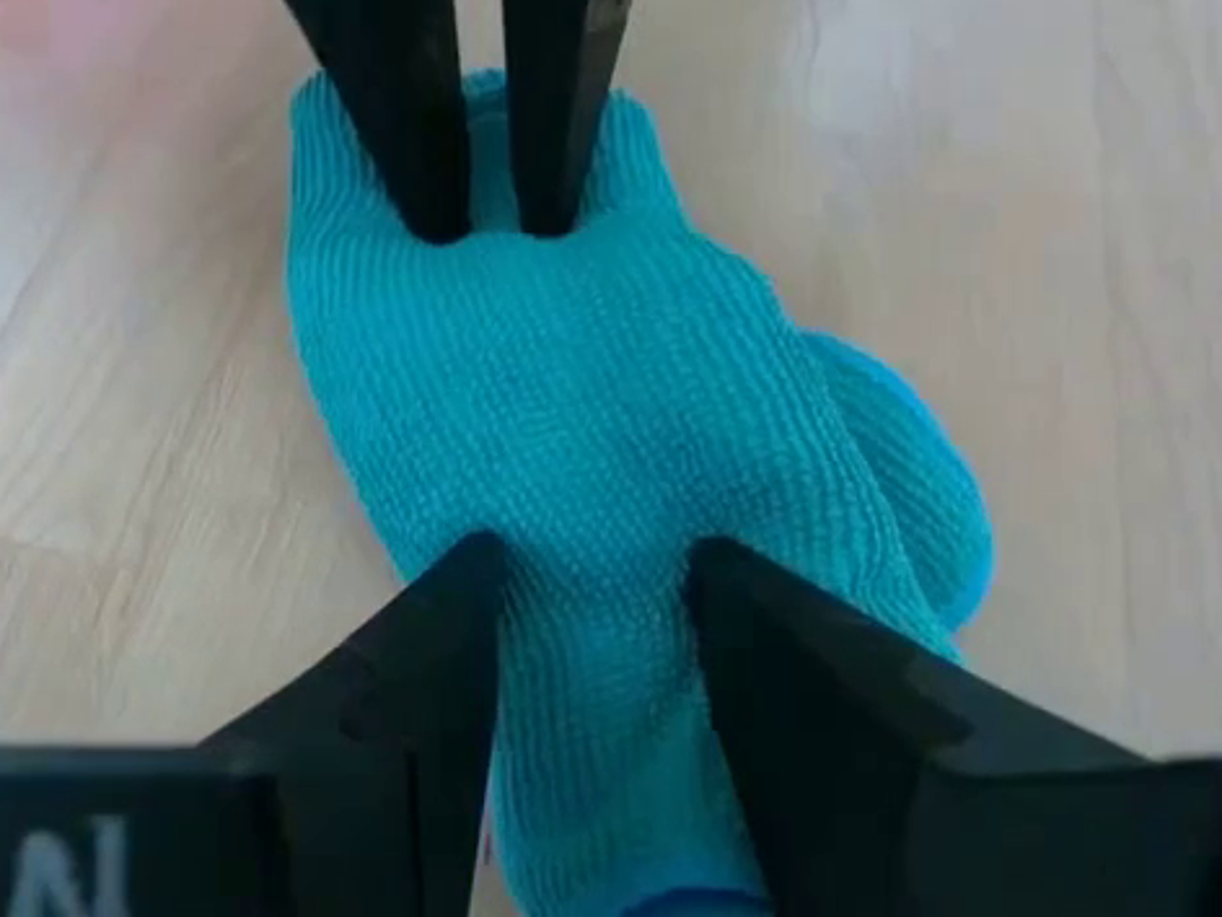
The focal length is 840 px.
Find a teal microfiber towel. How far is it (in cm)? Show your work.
Position in the image: (583, 400)
Edge pixels: (389, 550), (867, 359)
Size in the image = sqrt((867 - 389)**2 + (550 - 359)**2) = 515 px
True size ~ 7.4 cm
Depth = focal length * true size / size in the image = 840 * 7.4 / 515 = 12.1 cm
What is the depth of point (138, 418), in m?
0.142
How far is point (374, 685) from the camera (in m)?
0.069
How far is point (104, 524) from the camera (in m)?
0.135
